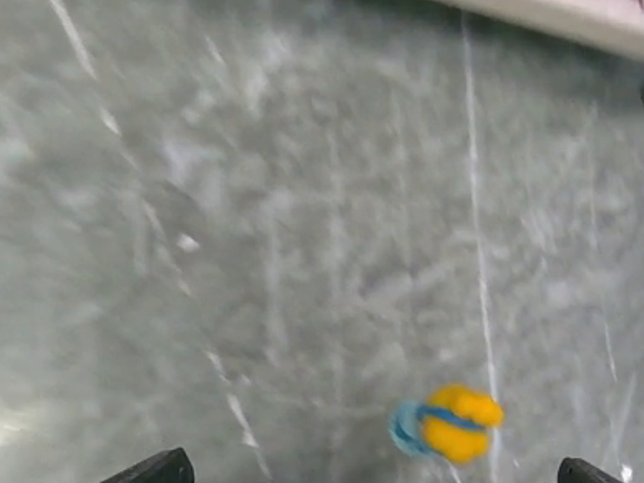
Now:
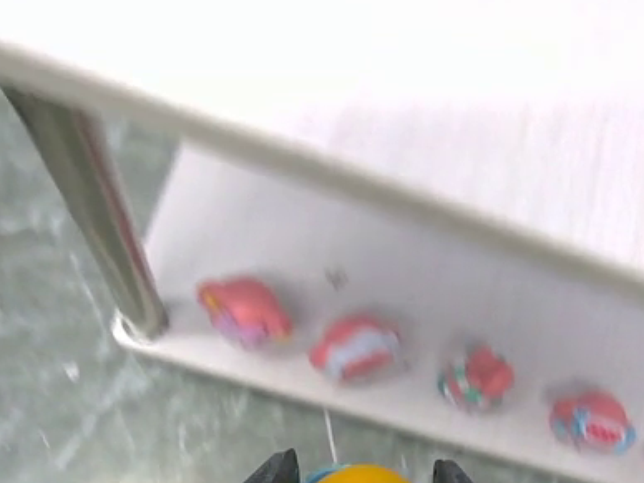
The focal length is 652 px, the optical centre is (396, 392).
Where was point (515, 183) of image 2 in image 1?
out of view
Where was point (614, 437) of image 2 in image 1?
out of view
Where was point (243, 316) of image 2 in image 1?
out of view
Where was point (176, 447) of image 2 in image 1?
out of view
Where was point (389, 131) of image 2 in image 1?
out of view
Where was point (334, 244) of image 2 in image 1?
out of view
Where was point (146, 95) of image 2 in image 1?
out of view
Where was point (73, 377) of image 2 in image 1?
out of view
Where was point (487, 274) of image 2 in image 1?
out of view
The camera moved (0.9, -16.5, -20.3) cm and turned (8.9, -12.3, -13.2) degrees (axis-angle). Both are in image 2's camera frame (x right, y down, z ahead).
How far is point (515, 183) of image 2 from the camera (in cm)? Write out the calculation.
In image 1: out of view, so can't triangulate
Estimated depth: about 17.6 cm
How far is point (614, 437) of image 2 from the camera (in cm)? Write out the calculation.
In image 1: out of view, so can't triangulate
Estimated depth: about 42.5 cm
